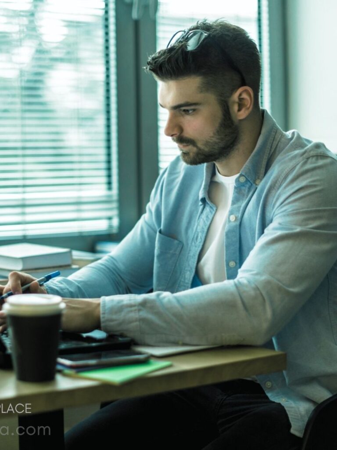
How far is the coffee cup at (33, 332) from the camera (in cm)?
210.4
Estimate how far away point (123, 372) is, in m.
2.134
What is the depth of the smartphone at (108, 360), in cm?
218.9
